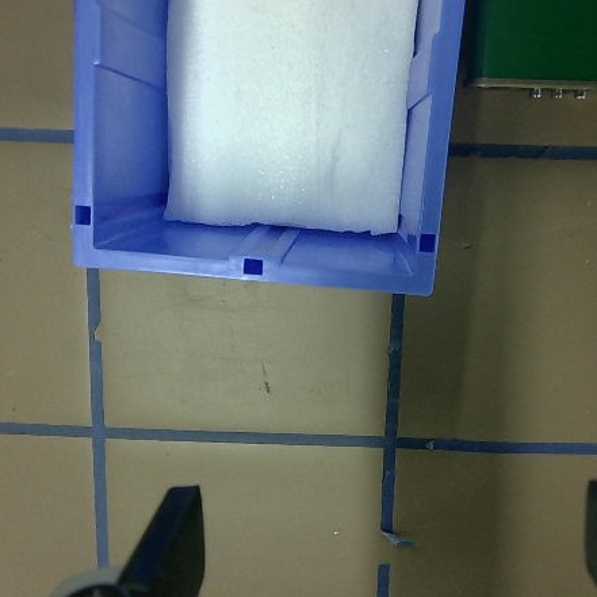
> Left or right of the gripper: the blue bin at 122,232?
left
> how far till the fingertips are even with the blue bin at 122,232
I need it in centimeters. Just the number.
23.2
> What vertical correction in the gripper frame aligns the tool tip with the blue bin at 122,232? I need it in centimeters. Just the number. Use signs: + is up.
5.8
